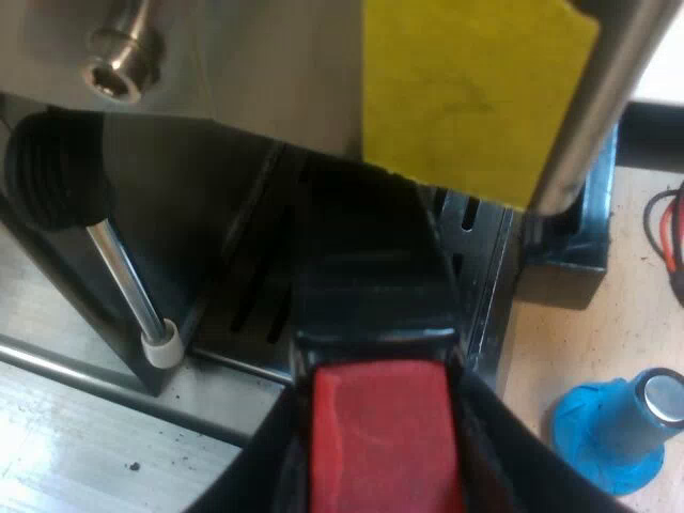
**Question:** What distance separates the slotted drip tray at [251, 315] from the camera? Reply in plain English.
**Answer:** I'd say 10.6 inches.

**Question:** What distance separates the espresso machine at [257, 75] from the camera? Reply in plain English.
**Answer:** Its depth is about 3.6 inches.

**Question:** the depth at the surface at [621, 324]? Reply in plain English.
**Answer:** 13.2 inches from the camera.

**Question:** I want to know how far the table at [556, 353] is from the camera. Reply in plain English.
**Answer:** Depth: 12.8 inches.

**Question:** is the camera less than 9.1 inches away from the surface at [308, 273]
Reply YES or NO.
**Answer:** YES

